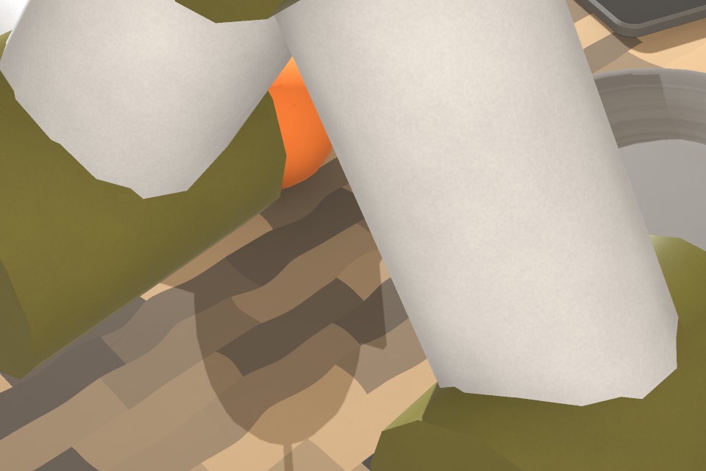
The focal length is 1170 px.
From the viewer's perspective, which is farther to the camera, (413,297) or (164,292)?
(164,292)

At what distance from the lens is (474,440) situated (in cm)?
26.2

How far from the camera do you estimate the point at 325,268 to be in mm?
488

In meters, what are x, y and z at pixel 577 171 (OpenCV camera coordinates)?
(0.049, -0.014, 0.255)

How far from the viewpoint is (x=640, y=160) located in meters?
0.53

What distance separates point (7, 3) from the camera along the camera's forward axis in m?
0.33

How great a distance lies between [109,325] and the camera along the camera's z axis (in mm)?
467

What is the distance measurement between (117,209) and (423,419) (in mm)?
91

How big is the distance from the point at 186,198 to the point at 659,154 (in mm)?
294

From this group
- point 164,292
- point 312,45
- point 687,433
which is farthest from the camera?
point 164,292

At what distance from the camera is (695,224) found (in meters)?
0.50

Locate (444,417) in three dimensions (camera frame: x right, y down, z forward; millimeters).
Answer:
(21, 42, 272)

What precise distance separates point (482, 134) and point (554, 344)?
0.169ft

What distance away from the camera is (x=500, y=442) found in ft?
0.85

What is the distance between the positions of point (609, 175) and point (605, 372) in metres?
0.04

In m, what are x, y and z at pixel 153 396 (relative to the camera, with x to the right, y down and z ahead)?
(-0.075, 0.060, 0.440)

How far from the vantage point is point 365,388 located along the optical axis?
44.0 cm

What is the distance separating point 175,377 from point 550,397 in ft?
0.69

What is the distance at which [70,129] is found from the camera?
0.28 m

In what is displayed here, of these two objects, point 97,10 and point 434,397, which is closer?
point 97,10

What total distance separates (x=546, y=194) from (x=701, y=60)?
1.238 feet

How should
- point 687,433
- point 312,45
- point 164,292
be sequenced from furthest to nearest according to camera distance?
point 164,292, point 687,433, point 312,45

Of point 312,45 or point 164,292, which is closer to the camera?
point 312,45
